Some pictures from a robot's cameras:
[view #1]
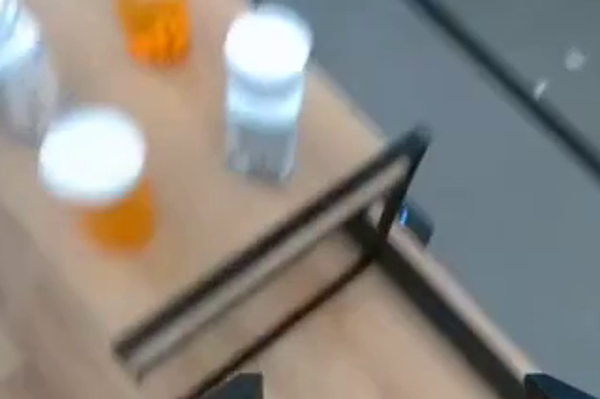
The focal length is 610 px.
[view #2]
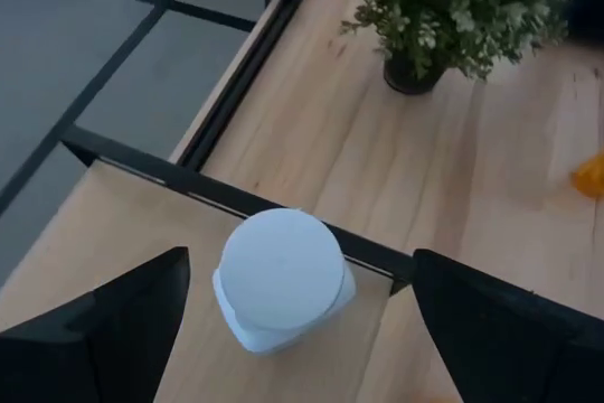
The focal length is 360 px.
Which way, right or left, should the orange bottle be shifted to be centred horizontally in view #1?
right

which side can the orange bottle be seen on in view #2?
right

